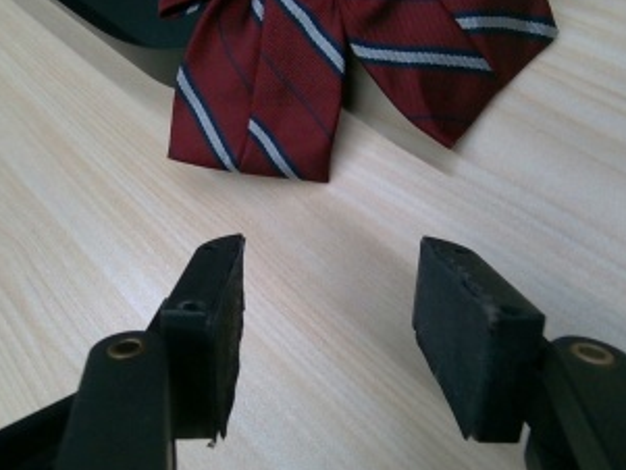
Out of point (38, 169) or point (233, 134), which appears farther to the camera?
point (38, 169)

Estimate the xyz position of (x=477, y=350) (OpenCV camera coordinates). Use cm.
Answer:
(2.6, 1.9, 7.5)

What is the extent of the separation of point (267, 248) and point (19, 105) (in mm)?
172

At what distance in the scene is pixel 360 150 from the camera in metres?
0.170

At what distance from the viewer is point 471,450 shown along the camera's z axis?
13.2 cm

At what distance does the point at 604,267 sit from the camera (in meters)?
0.138

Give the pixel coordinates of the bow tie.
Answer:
(304, 59)

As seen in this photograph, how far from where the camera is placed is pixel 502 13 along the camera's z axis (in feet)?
0.490

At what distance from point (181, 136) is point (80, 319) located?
88 millimetres

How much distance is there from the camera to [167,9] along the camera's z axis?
0.532 feet

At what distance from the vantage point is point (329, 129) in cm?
16.2

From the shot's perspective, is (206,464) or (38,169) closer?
(206,464)

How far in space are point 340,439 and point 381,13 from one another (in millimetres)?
138

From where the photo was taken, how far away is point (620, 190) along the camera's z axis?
0.143m

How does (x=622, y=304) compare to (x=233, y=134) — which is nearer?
(x=622, y=304)

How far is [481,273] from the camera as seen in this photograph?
83 mm

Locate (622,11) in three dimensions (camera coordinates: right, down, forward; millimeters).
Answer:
(105, -76, 160)

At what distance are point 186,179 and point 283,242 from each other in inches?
2.13
